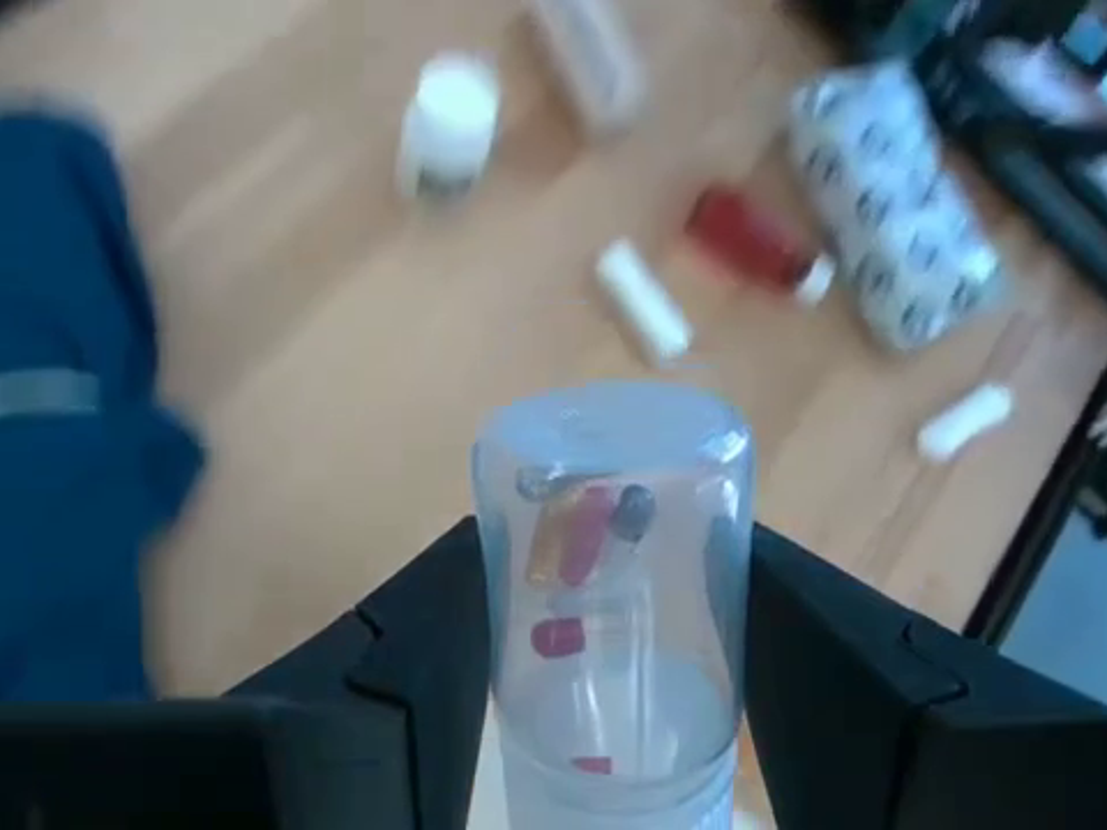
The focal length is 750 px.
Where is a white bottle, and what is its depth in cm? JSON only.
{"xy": [448, 139], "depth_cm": 39.5}
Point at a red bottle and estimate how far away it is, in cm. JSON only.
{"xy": [746, 238], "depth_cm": 51.2}
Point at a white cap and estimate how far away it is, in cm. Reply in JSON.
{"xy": [817, 280], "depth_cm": 51.4}
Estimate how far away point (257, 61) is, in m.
0.46
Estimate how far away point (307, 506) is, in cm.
42.3
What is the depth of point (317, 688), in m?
0.06
